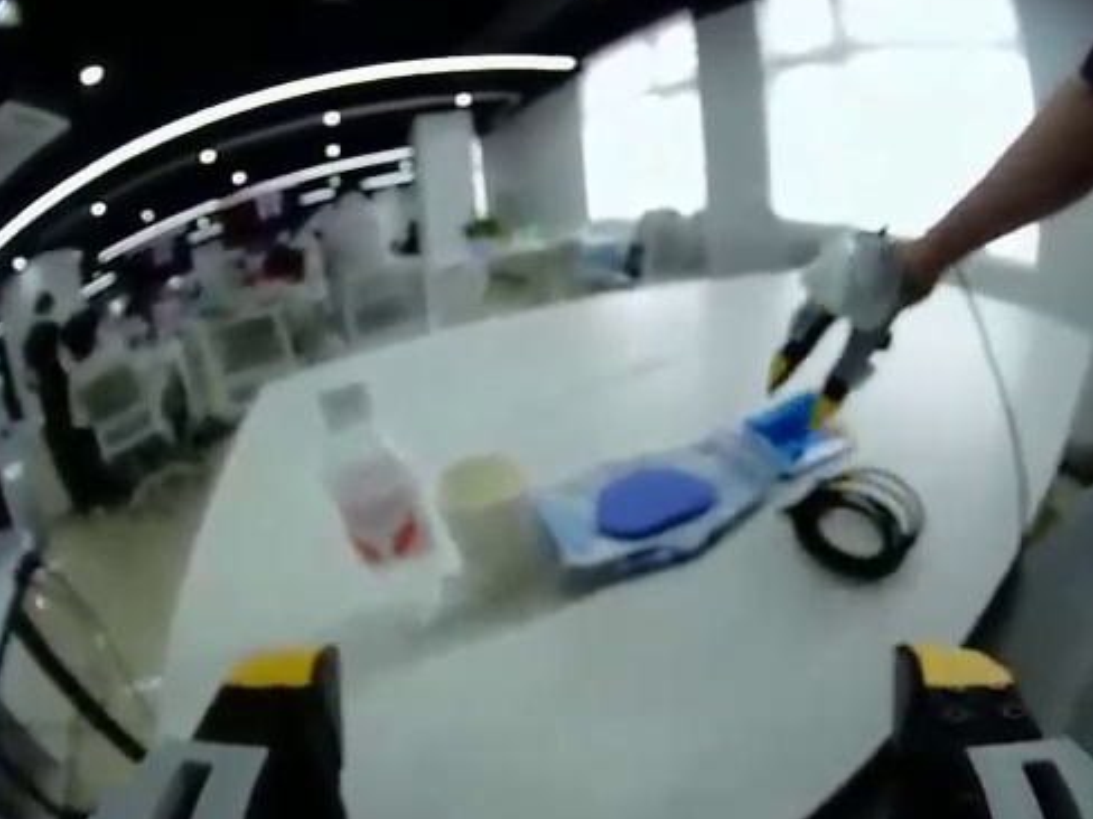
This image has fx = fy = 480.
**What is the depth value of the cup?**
Seen from the camera, the cup lies at a depth of 31 centimetres.

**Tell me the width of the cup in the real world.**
For the cup, the width is 6 centimetres.

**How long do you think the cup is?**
Lengthwise, the cup comes in at around 11 centimetres.

